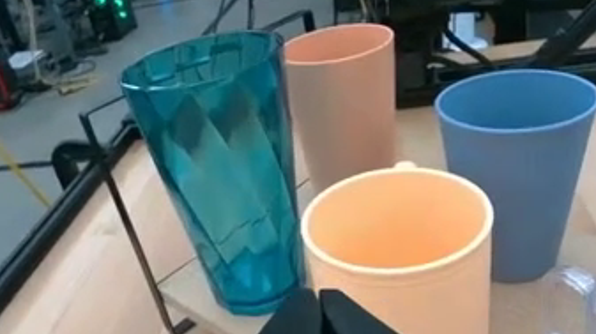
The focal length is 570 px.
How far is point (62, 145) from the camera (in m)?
0.704
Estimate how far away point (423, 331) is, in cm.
24.5
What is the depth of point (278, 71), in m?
0.290
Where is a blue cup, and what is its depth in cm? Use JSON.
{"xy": [515, 113], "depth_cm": 33.5}
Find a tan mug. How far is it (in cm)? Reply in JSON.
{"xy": [397, 225], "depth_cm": 29.9}
